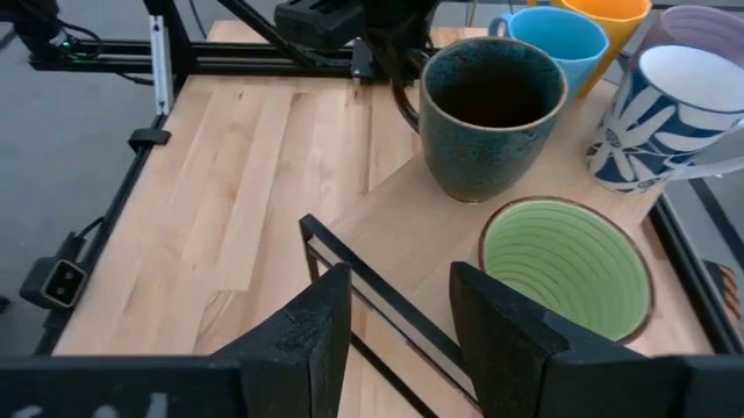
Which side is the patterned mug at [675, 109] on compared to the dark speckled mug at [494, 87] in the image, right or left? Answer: Right
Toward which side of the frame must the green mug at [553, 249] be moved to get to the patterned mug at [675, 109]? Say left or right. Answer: Right
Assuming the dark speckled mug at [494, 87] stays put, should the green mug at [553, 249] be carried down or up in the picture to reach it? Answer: Up
